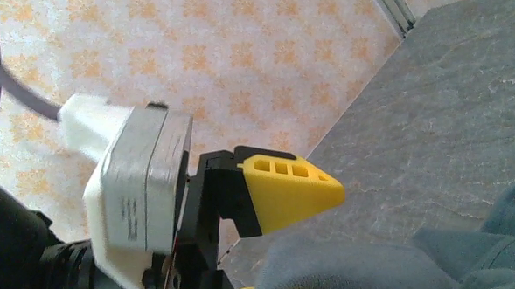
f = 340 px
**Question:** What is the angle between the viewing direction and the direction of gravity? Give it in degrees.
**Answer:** 69

